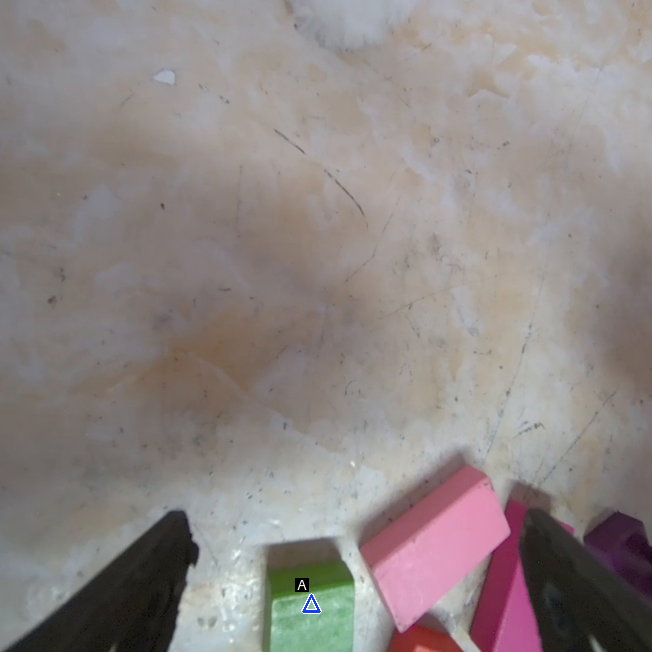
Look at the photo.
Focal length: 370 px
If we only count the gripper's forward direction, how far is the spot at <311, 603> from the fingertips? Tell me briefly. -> About 1.0 centimeters.
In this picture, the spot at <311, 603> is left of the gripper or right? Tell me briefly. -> My answer: left.
